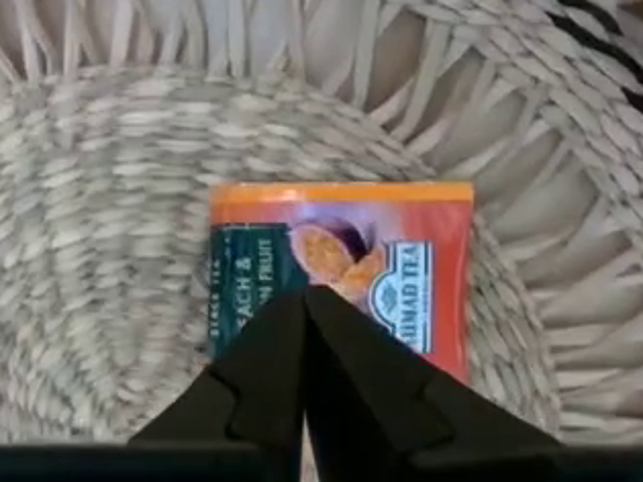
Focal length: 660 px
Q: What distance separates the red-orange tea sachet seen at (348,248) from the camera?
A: I'd say 7.5 inches.
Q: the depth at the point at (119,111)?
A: Maybe 7.3 inches.
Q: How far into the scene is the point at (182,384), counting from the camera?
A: Roughly 8.1 inches from the viewpoint.
